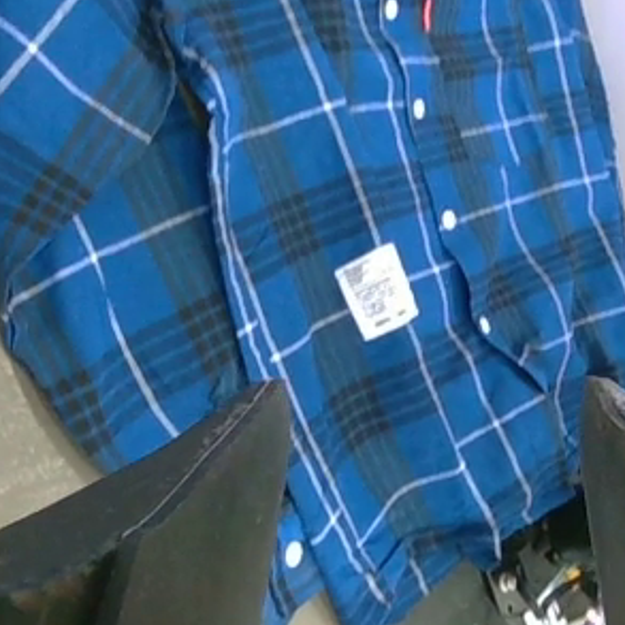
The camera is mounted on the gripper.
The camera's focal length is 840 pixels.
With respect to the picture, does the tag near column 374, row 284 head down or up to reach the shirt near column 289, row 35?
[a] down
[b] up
b
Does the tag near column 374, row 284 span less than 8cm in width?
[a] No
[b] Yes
b
